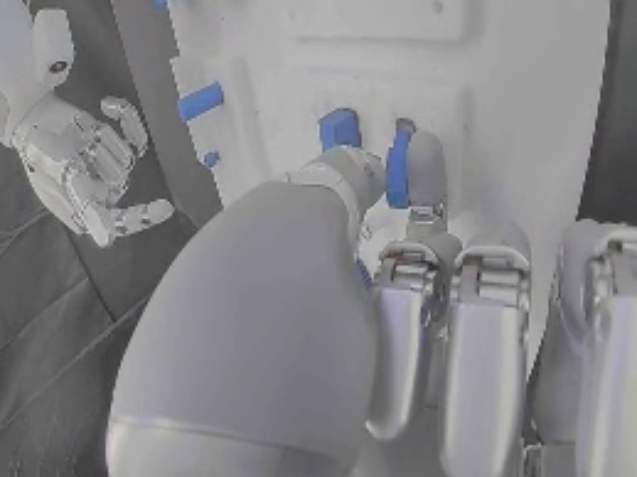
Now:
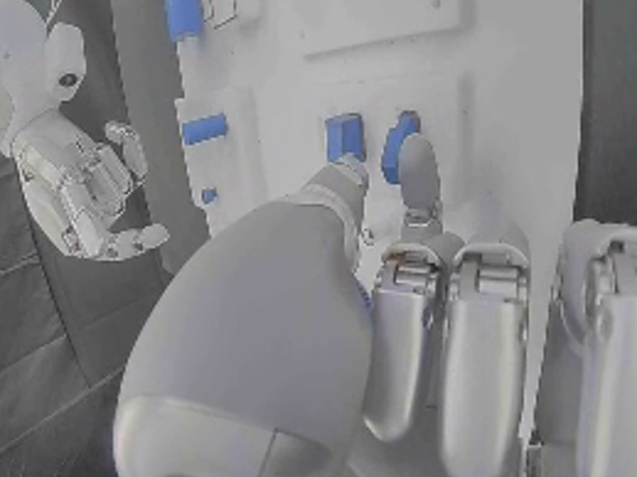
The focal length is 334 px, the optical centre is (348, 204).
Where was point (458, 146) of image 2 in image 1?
[458, 160]
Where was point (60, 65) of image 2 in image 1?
[48, 54]
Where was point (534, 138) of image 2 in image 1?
[539, 165]
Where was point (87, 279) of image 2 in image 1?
hidden
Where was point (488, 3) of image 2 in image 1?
[497, 10]
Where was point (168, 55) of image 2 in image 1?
[159, 15]
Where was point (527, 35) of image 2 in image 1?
[540, 55]
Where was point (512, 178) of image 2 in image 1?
[513, 197]
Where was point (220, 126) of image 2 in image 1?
[215, 98]
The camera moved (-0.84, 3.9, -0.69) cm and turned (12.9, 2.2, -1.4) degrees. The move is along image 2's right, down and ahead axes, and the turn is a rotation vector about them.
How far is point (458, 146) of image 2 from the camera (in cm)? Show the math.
Same point in image 1: (458, 160)
Lens distortion: too large to triangulate
Estimated depth ≈ 14.7 cm
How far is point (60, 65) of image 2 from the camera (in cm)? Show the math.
Same point in image 1: (48, 54)
Lens distortion: too large to triangulate
Estimated depth ≈ 22.1 cm
